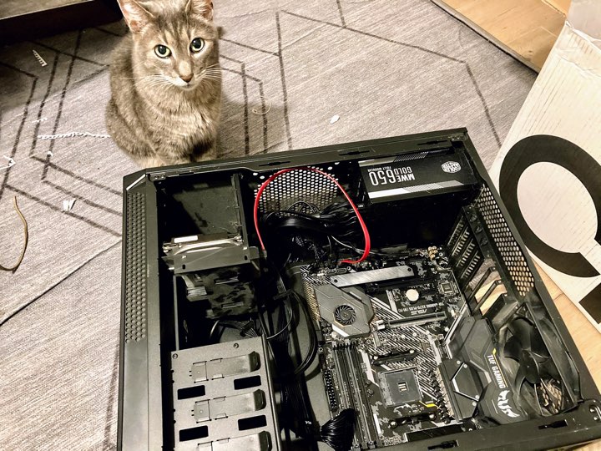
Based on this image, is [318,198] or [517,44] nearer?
[318,198]

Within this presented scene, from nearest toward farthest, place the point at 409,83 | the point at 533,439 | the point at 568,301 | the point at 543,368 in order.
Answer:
the point at 533,439 → the point at 543,368 → the point at 568,301 → the point at 409,83

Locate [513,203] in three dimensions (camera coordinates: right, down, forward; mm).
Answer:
(557, -58, 1096)

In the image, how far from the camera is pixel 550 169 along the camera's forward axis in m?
0.96

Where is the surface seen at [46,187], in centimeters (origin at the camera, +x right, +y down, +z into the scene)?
(-76, -11, 125)

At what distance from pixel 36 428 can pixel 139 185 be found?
2.10 feet

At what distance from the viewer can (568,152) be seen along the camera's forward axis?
0.91 metres

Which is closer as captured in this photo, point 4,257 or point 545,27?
point 4,257

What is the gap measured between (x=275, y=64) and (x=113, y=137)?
0.62 m

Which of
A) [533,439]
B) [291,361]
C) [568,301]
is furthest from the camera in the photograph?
[568,301]

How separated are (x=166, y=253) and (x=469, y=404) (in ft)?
1.87

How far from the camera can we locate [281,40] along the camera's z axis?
154cm

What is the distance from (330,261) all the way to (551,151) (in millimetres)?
569

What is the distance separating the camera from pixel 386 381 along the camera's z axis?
0.75 metres

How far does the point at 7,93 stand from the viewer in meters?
1.45

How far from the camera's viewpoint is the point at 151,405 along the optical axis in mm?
558

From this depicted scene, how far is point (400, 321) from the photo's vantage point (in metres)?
0.81

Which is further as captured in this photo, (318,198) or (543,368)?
(318,198)

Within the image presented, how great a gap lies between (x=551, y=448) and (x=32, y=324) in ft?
3.68

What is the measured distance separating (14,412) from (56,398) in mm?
93

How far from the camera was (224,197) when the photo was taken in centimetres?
79

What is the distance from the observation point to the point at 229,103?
4.62 feet

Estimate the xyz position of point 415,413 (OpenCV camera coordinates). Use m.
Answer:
(0.20, 0.33, 0.73)
